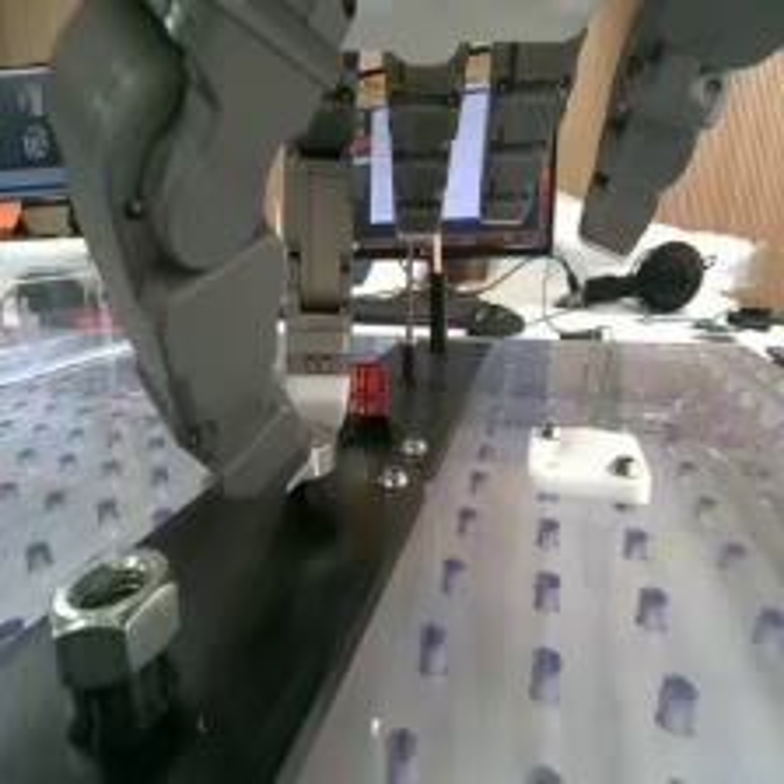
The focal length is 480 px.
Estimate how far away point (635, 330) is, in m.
0.736
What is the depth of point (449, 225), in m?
1.001
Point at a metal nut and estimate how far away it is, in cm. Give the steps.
Position in the image: (120, 610)
Edge pixels: (104, 559), (127, 676)
Span in the image = √((127 - 104)² + (676 - 559)²) = 119 px
Real span ≈ 2.0 cm
Depth = focal length × real span / span in the image = 480 × 2.0 / 119 = 8.1 cm
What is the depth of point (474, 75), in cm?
96.0
